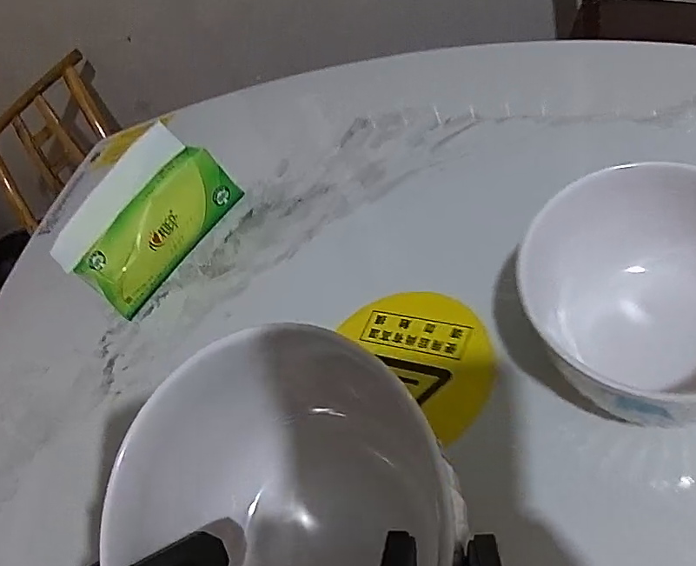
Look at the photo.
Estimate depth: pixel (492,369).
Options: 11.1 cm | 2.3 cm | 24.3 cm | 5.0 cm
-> 24.3 cm
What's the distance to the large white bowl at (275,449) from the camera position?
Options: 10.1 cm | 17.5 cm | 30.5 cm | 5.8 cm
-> 17.5 cm
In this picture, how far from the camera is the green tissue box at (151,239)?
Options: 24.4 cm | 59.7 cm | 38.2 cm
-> 38.2 cm
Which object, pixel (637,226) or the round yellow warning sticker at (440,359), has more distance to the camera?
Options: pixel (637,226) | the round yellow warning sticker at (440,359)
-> the round yellow warning sticker at (440,359)
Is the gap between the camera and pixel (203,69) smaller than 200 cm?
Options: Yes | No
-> Yes
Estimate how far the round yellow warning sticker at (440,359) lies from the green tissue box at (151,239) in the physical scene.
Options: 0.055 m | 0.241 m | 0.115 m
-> 0.241 m
